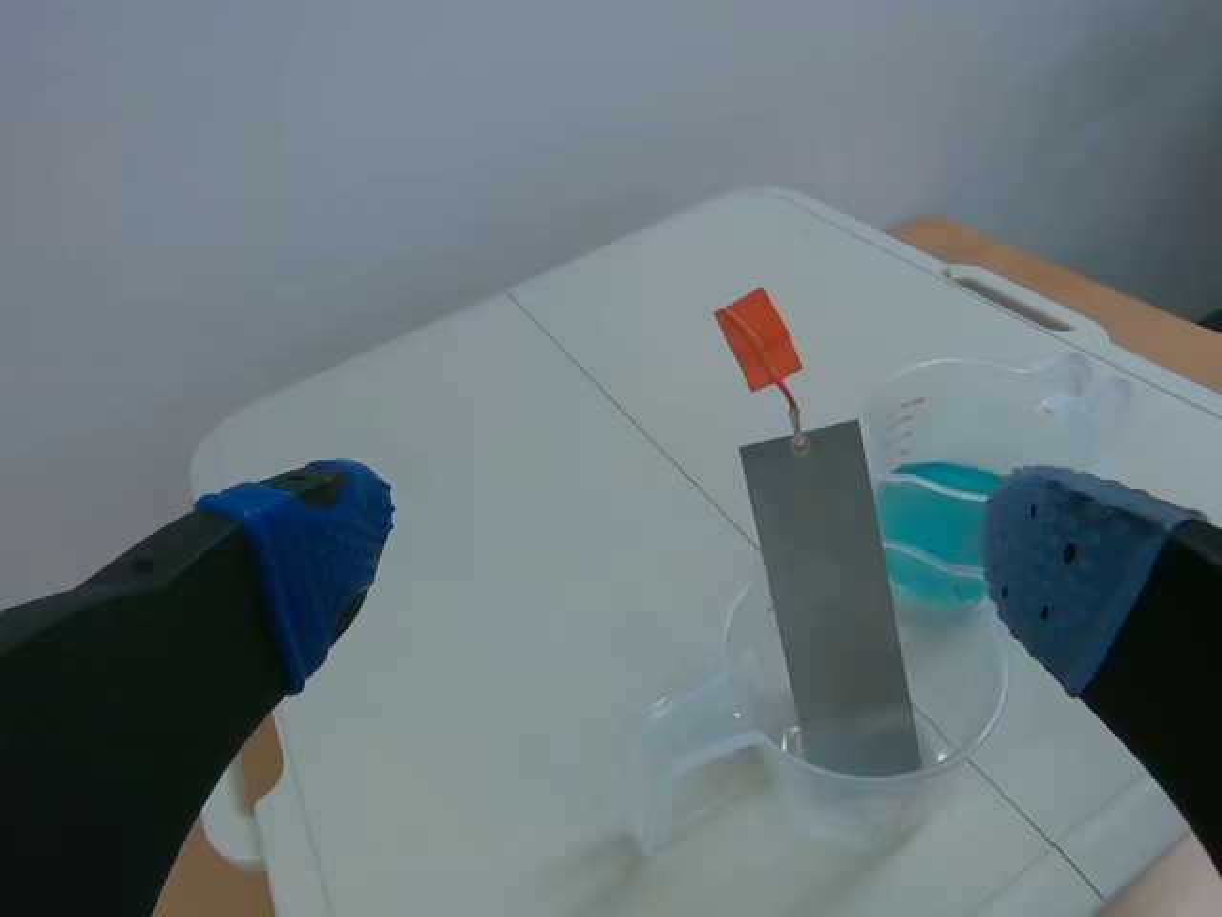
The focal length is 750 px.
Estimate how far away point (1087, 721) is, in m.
0.315
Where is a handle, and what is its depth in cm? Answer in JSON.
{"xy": [1045, 314], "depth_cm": 51.2}
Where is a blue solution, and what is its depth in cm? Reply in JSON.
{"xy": [927, 520], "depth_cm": 34.3}
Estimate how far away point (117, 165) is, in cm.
55.9
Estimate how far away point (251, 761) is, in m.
0.369
